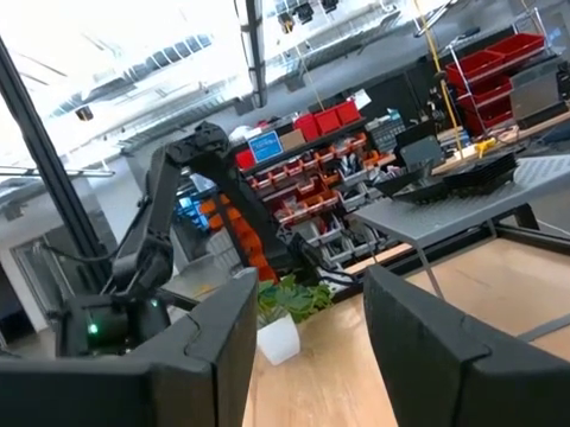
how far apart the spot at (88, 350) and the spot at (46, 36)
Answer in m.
~3.49 m.
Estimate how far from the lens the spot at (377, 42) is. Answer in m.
~4.50 m.
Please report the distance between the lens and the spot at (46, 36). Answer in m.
~3.01 m.
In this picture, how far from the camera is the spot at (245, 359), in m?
~0.08 m.
